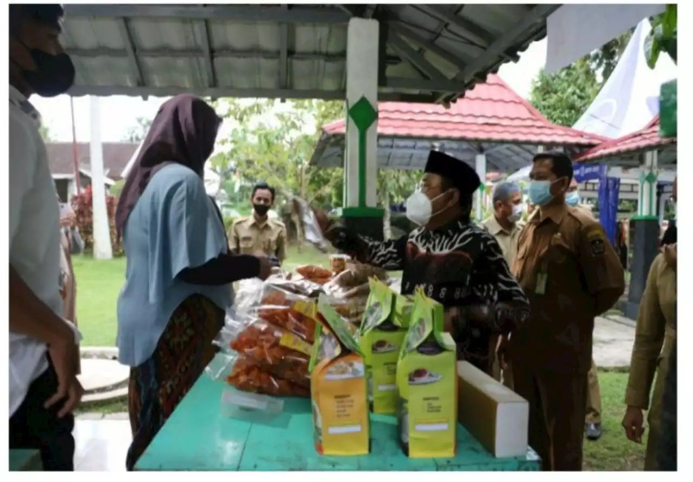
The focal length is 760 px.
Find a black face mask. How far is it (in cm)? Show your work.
Location: (50, 73)
Edge pixels: (13, 61), (71, 86)
Size in pixels = √((71 - 13)² + (86 - 61)²) = 63 px
True size ≈ 14.3 cm
Depth = focal length × true size / size in pixels = 760 × 14.3 / 63 = 172.5 cm
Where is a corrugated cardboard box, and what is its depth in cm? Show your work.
Location: (492, 412)
Edge pixels: (457, 362), (522, 455)
Size in pixels = √((522 - 457)² + (455 - 362)²) = 113 px
True size ≈ 22.2 cm
Depth = focal length × true size / size in pixels = 760 × 22.2 / 113 = 149.3 cm
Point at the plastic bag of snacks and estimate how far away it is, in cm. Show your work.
Location: (252, 376)
Edge pixels: (210, 363), (309, 395)
Size in pixels = √((309 - 210)² + (395 - 363)²) = 104 px
True size ≈ 25.1 cm
Depth = focal length × true size / size in pixels = 760 × 25.1 / 104 = 183.4 cm
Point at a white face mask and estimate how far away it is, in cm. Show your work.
Location: (420, 208)
Edge pixels: (414, 222), (425, 195)
Size in pixels = √((425 - 414)² + (222 - 195)²) = 29 px
True size ≈ 9.4 cm
Depth = focal length × true size / size in pixels = 760 × 9.4 / 29 = 246.3 cm
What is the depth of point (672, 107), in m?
1.702
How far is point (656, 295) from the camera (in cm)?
208.5
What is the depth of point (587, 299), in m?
2.656
